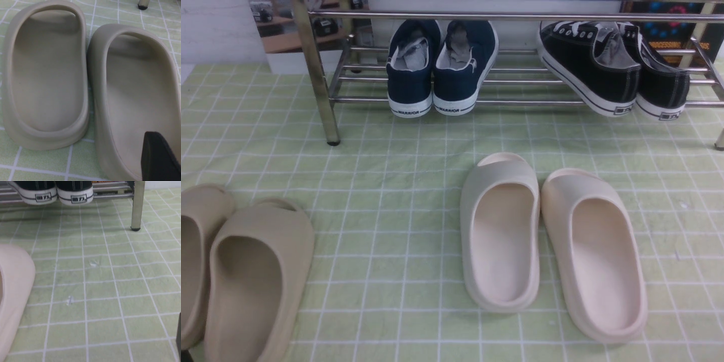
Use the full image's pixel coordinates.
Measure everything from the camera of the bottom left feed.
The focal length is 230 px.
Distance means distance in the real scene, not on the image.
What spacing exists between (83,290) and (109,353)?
116 millimetres

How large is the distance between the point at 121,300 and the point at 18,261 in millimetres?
162

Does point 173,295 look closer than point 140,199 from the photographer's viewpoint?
Yes

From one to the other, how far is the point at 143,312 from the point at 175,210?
37.6 centimetres

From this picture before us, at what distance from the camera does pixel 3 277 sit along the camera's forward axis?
288 mm

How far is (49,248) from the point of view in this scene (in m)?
0.459

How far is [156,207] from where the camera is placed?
60.1 centimetres

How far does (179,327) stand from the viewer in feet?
0.382

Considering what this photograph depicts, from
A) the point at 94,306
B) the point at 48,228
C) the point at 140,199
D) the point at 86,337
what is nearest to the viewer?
the point at 86,337

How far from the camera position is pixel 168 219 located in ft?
1.774

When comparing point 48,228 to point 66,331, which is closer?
point 66,331

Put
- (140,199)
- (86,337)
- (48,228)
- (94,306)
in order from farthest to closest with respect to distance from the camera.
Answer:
1. (48,228)
2. (140,199)
3. (94,306)
4. (86,337)

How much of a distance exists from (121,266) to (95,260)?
0.049 meters

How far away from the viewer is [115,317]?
301 millimetres

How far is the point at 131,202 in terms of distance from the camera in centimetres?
63.5

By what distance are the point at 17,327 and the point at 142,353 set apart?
0.155 metres

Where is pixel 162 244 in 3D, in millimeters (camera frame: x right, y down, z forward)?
(142, -52, 446)

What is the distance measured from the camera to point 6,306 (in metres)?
0.274

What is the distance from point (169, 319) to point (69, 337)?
0.131 meters

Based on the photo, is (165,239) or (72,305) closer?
(72,305)

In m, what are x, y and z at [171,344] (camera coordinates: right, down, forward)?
(0.095, 0.085, 0.263)

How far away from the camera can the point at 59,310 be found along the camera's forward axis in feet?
1.041

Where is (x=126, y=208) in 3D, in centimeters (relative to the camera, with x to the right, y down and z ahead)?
(9.6, -16.6, 60.2)
